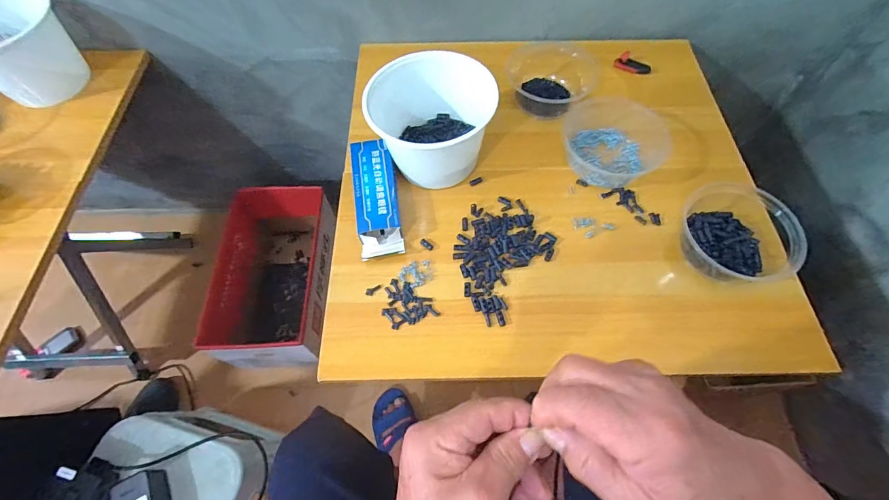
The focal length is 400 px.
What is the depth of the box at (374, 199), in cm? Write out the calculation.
Edges: (366, 140), (382, 256)
Physical size ≈ 16.1 cm
Apparent size = √((382 − 366)² + (256 − 140)²) = 117 px
Depth = focal length × physical size / apparent size = 400 × 16.1 / 117 = 55.0 cm
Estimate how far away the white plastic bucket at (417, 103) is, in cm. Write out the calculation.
Edges: (430, 50), (430, 189)
Physical size ≈ 19.2 cm
Apparent size = 189 − 50 = 139 px
Depth = focal length × physical size / apparent size = 400 × 19.2 / 139 = 55.3 cm
